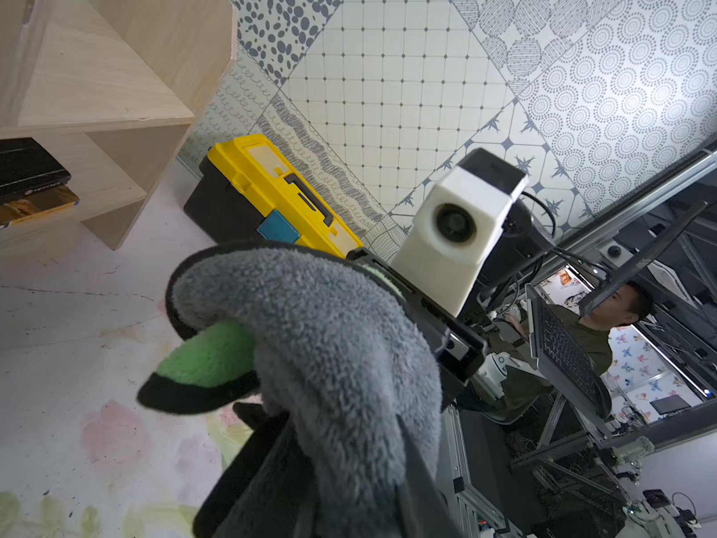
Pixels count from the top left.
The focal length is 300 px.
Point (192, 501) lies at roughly 14.0 inches from the camera.
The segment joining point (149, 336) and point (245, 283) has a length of 17.3 inches.
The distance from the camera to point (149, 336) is 16.6 inches.
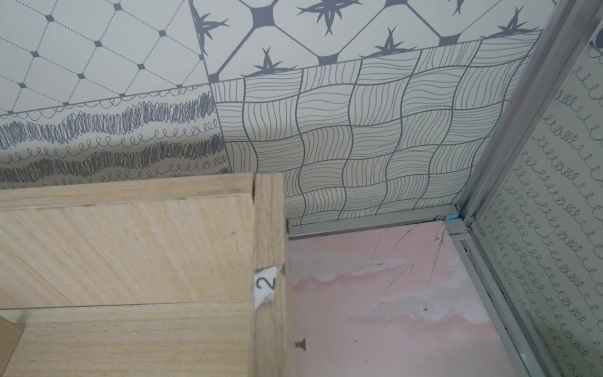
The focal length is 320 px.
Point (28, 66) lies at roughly 13.2 inches from the camera.
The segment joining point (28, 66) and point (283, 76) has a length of 11.2 inches.
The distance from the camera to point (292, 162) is 18.9 inches.
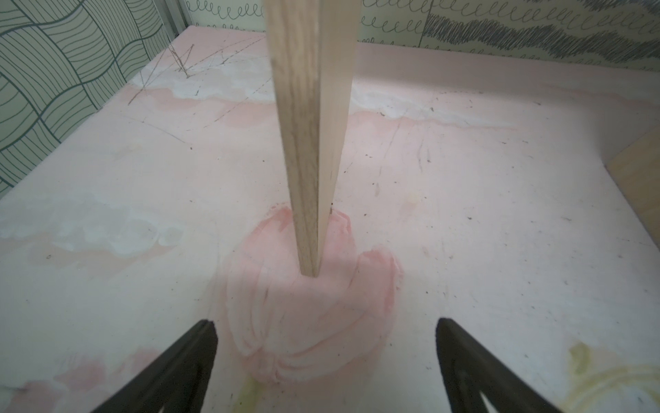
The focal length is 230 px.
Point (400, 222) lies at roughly 6.8 inches from the camera.
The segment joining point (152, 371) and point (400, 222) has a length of 6.0 inches.
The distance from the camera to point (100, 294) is 5.6 inches.
